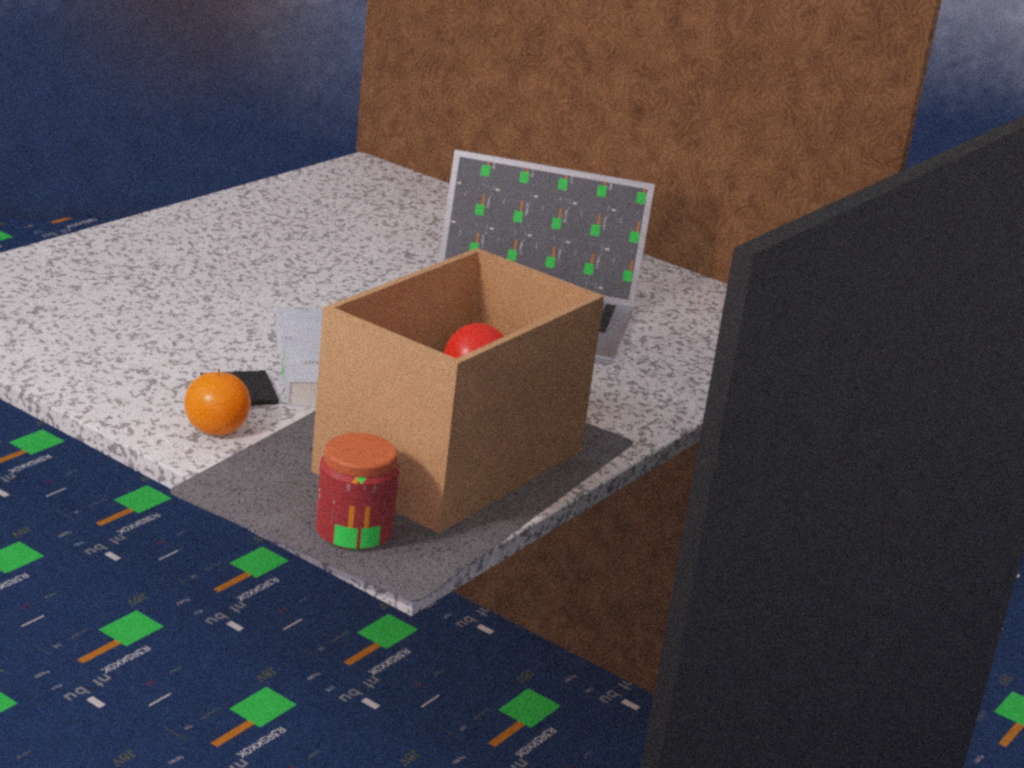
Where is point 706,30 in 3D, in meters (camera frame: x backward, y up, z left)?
(-2.735, 0.558, -0.307)

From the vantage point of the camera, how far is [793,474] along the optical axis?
1768mm

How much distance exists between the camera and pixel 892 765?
2491mm

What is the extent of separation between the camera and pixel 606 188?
2.655m

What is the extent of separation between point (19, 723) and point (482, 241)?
3.728 feet

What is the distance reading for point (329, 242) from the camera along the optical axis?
9.240 ft

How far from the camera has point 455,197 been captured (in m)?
2.699

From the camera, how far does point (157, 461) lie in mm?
2107

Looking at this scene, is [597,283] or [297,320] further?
[597,283]

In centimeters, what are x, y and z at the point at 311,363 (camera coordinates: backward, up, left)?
(-231.6, 2.7, 26.8)

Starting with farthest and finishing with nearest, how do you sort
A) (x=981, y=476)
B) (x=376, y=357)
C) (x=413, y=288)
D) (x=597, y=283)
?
(x=597, y=283) → (x=981, y=476) → (x=413, y=288) → (x=376, y=357)

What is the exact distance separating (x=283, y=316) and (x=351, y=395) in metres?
0.434

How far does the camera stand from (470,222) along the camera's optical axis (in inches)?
106.40

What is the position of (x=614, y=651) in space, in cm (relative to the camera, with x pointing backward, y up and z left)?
(-322.9, -49.8, -19.1)

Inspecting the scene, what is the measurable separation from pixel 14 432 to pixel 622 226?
1751 mm

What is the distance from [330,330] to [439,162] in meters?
1.161

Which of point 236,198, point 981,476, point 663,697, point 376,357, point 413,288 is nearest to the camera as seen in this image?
point 663,697

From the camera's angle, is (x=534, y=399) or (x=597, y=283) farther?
(x=597, y=283)

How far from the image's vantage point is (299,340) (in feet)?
7.799

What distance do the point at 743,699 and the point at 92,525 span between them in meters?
1.967

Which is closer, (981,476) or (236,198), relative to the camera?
(981,476)

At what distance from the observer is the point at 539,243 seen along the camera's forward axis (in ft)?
8.826

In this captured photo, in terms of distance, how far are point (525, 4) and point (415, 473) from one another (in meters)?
1.183
